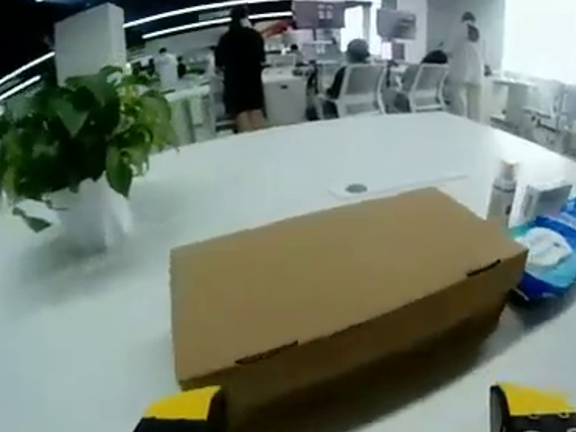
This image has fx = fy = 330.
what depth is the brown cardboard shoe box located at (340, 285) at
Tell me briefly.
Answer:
Around 23.1 cm.
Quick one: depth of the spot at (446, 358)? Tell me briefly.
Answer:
Roughly 25.0 cm.
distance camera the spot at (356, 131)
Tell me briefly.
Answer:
About 96.1 cm from the camera.
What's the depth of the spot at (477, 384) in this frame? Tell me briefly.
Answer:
That's 21.7 cm.
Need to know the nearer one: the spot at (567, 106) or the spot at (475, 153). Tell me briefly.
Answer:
The spot at (475, 153) sits closer.
